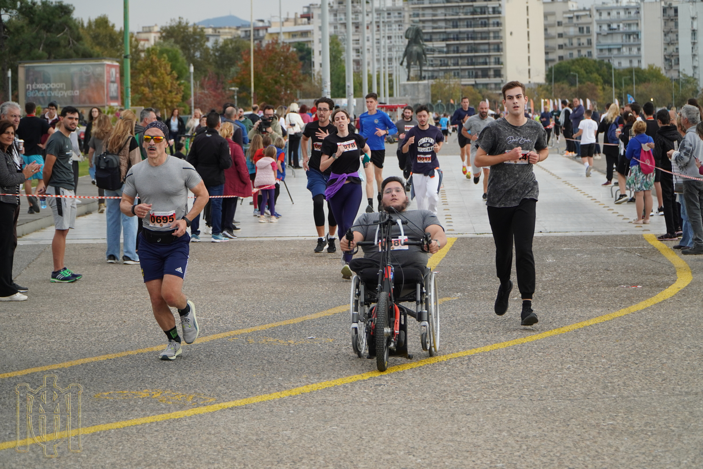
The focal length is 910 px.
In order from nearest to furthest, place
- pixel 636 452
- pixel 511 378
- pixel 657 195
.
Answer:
pixel 636 452, pixel 511 378, pixel 657 195

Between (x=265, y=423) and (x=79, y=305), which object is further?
(x=79, y=305)

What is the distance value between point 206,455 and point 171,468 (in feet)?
0.77

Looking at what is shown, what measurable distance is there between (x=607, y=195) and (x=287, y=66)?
44797 mm

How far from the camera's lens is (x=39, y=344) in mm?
7574

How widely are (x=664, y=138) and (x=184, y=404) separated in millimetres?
9500

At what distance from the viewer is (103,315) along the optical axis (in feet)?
28.8

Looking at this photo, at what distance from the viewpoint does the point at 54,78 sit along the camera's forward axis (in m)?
42.1

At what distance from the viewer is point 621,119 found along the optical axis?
21.5 m

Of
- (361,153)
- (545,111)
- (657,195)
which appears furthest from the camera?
(545,111)

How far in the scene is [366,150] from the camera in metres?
11.7

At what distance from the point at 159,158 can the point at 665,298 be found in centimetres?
506

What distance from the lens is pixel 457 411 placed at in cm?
546

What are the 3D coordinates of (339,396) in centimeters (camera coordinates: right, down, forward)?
(-8, 103, 580)

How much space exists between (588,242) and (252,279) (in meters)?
5.12

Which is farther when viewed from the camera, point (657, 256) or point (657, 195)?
point (657, 195)

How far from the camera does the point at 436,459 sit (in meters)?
4.64

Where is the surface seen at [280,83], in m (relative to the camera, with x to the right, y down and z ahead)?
(-4.86, -10.26, 62.16)

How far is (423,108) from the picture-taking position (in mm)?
15562

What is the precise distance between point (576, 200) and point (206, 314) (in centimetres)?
1193

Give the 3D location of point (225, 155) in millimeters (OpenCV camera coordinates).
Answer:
(-1929, -1215, 14016)

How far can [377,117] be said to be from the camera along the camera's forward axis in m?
18.1
